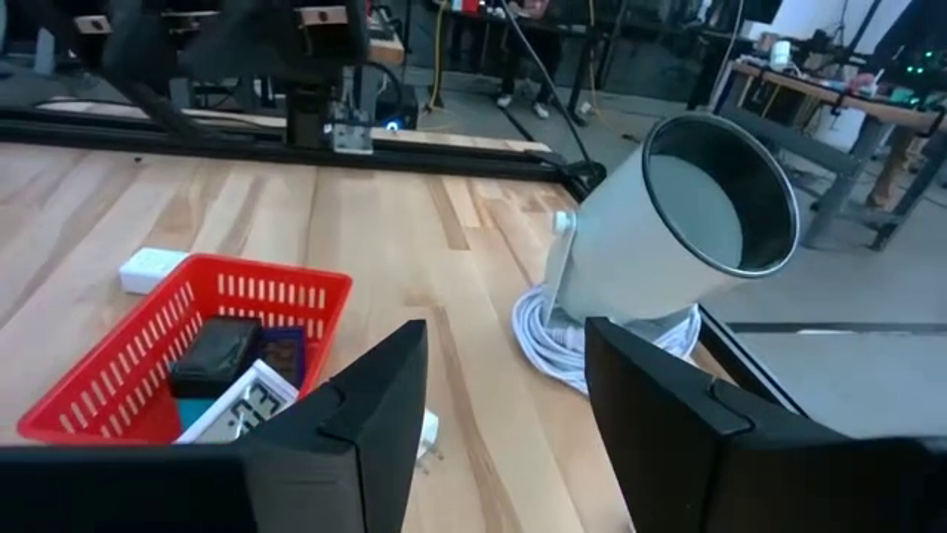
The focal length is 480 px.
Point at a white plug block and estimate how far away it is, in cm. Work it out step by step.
Location: (145, 268)
Opposite edges: (125, 290), (164, 251)
Span in the image = sqrt((164 - 125)^2 + (290 - 251)^2) = 55 px
Real span: about 4.0 cm
Distance = focal length * real span / span in the image = 480 * 4.0 / 55 = 34.9 cm
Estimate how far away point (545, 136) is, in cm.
343.2
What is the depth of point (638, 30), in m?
4.255
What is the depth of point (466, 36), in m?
4.345
